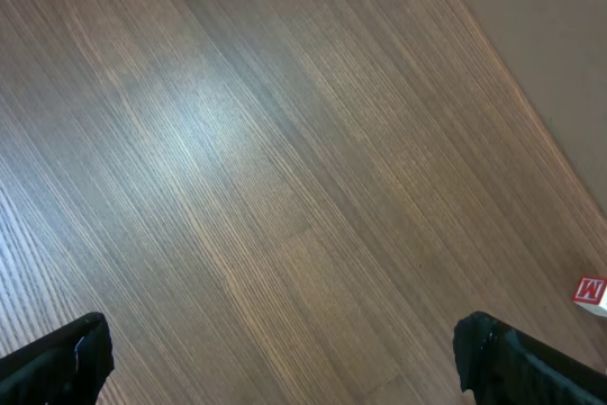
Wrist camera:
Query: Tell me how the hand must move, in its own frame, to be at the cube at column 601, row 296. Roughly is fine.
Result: 0.30 m right, then 0.16 m down, then 0.20 m forward
